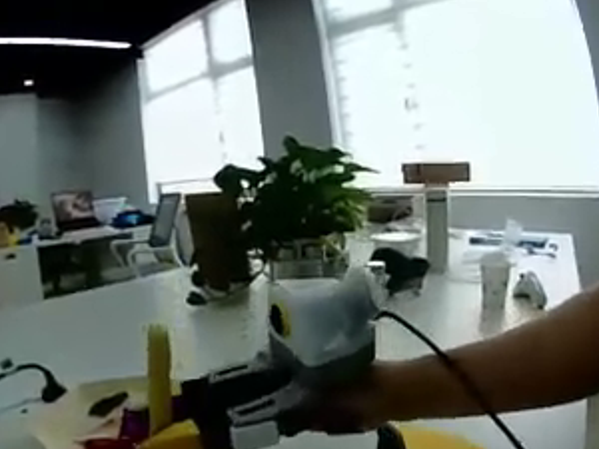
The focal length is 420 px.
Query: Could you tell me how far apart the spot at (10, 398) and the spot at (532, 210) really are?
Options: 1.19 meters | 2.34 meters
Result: 2.34 meters
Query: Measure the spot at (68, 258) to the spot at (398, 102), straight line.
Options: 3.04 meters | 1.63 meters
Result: 3.04 meters
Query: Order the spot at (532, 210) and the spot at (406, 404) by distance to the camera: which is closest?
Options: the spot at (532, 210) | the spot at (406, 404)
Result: the spot at (406, 404)
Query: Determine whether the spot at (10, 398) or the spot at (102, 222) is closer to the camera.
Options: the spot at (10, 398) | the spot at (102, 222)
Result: the spot at (10, 398)
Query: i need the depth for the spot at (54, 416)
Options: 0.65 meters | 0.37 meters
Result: 0.37 meters
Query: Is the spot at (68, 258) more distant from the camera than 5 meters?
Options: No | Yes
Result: No
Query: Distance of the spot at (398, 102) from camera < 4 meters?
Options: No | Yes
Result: Yes
